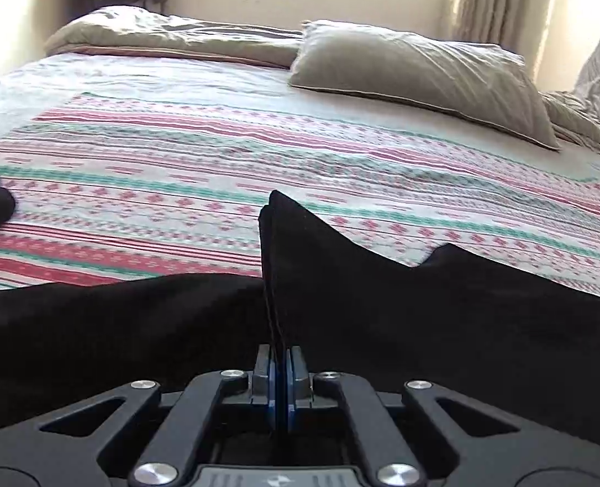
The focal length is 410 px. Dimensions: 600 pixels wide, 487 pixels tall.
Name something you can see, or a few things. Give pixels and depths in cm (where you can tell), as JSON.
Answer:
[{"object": "pants", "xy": [346, 280]}, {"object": "grey pillow", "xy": [417, 75], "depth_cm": 81.4}, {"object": "crumpled duvet", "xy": [180, 37], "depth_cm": 101.0}]

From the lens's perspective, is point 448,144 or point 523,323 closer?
point 523,323

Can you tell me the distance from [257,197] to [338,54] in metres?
0.582

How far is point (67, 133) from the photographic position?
0.444m

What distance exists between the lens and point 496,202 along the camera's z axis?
0.469 metres

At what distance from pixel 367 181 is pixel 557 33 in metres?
2.188

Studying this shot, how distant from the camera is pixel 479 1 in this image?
6.476 ft

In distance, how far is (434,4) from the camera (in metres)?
2.097

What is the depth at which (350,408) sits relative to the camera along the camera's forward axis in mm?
82

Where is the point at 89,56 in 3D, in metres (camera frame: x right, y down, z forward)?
(-0.552, -0.507, 0.913)

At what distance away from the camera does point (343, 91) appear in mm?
823

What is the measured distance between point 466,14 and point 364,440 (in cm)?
256.2

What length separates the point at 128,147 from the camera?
42.9 centimetres

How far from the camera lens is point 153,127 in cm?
48.7

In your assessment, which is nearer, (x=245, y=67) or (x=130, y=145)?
(x=130, y=145)

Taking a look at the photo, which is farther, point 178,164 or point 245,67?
point 245,67

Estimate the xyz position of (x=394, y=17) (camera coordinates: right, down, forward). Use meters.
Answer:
(0.574, -1.340, 2.138)

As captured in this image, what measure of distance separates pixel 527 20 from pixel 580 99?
1103mm
